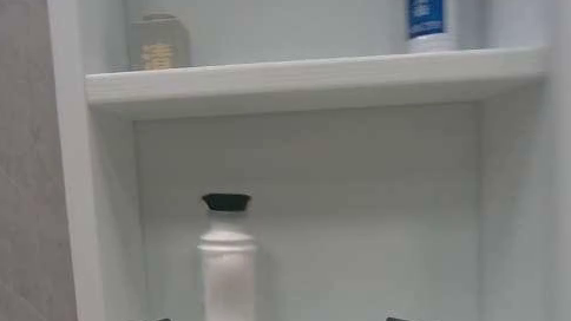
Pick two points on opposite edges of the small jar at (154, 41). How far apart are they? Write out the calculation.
Real size ≈ 4.0 cm
Edge pixels: (130, 41), (189, 41)
Size in the image = 189 - 130 = 59 px
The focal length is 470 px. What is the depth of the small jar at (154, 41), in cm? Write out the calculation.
Depth = focal length · real size / size in the image = 470 · 4.0 / 59 = 31.9 cm
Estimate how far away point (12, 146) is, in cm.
38.3
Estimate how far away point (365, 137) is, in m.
0.364
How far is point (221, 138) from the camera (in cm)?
36.7
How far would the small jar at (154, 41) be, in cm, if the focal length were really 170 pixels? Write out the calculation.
Depth = focal length · real size / size in the image = 170 · 4.0 / 59 = 11.5 cm
